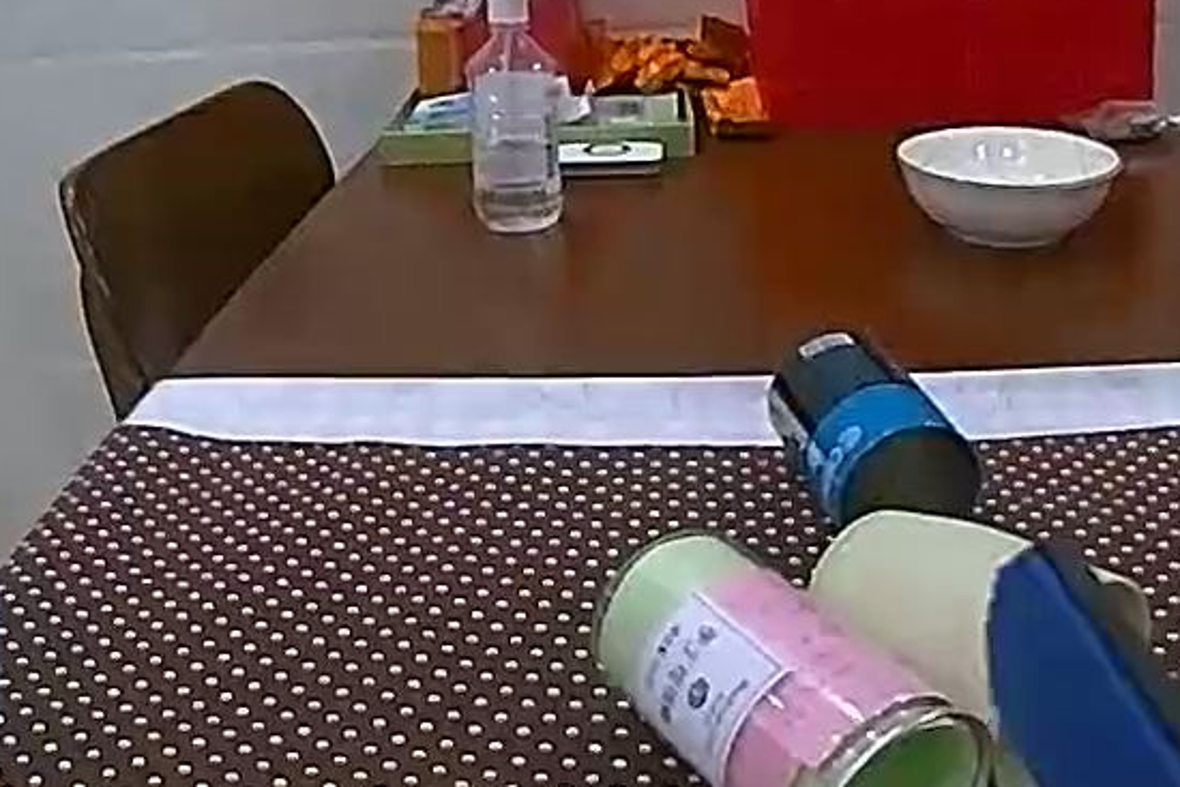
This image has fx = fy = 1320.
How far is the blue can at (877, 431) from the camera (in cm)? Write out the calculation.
Actual size: about 6.7 cm
Endpoints: (797, 477), (933, 400)
Size in pixels = sqrt((933 - 797)^2 + (477 - 400)^2) = 156 px
Distance = focal length * actual size / size in pixels = 1320 * 6.7 / 156 = 56.7 cm
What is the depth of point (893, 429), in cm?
51.6
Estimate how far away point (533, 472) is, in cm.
63.7
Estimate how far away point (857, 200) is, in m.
1.043
